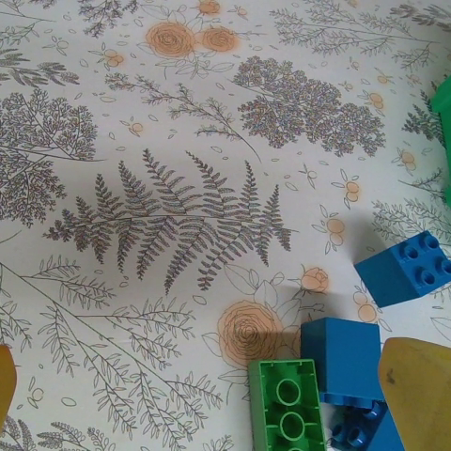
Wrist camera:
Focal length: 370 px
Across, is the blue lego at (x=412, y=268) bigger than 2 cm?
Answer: Yes.
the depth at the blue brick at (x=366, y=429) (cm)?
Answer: Estimated at 18 cm.
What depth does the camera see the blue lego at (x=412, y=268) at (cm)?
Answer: 21 cm, roughly.
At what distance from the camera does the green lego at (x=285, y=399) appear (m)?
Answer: 0.19 m.
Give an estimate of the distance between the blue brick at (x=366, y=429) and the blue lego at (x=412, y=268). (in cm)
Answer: It's about 9 cm.
